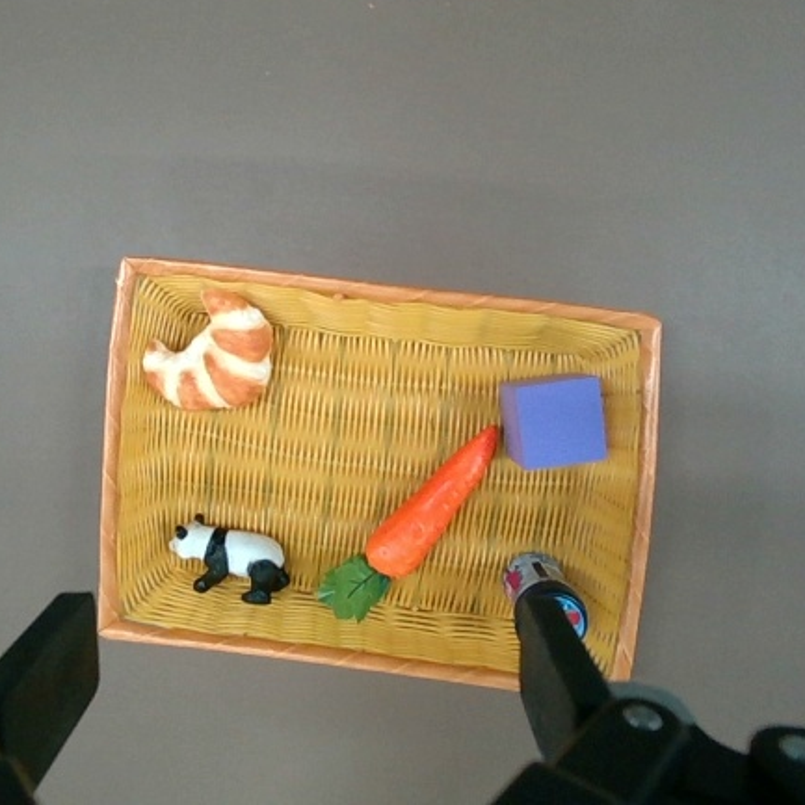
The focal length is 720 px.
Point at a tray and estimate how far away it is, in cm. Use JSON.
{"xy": [387, 372], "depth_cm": 57.7}
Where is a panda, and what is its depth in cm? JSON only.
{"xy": [250, 554], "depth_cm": 55.3}
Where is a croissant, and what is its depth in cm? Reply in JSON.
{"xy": [222, 372], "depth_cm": 53.3}
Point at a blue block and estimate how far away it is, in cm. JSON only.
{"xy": [553, 415], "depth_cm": 50.9}
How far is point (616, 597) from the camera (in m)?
0.52
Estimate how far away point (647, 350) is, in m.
0.51
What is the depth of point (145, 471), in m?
0.56
